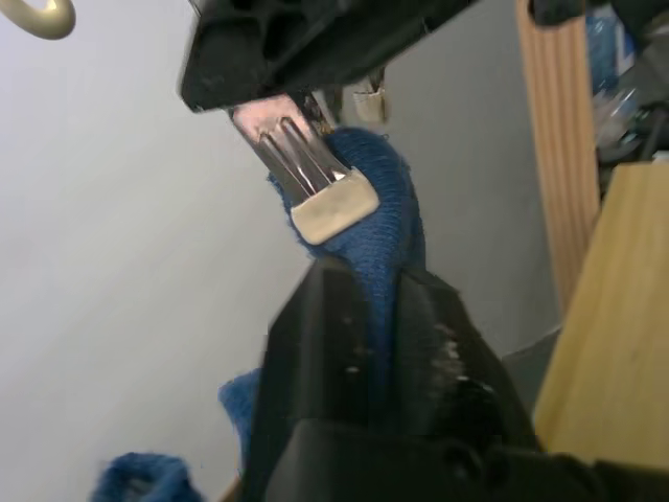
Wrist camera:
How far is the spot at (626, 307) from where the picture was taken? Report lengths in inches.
11.8 inches

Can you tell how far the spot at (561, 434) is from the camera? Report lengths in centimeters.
25.8 centimeters

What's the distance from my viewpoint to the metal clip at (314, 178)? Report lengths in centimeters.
10.7 centimeters

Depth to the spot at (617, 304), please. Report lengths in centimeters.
30.7 centimeters

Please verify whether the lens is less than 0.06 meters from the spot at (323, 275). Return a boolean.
False

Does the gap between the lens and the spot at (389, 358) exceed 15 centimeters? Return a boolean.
False

